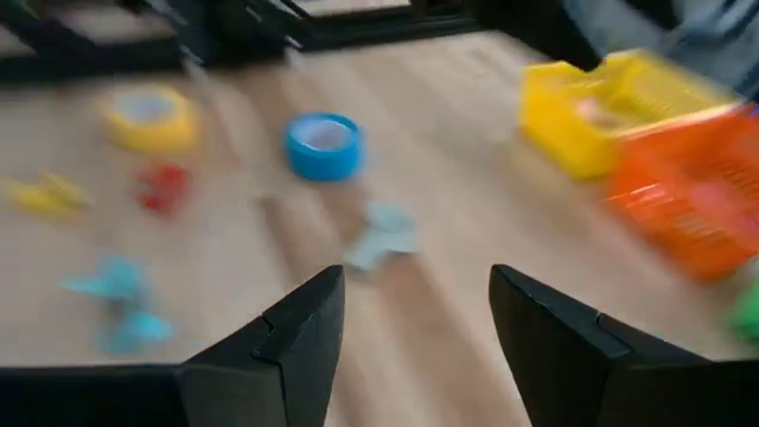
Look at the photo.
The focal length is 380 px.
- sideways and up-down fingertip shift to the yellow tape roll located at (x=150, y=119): Left by 20.8 cm, up by 1.9 cm.
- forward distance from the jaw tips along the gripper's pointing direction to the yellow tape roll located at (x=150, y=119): 22.6 cm.
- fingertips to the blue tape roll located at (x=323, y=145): 22.8 cm.
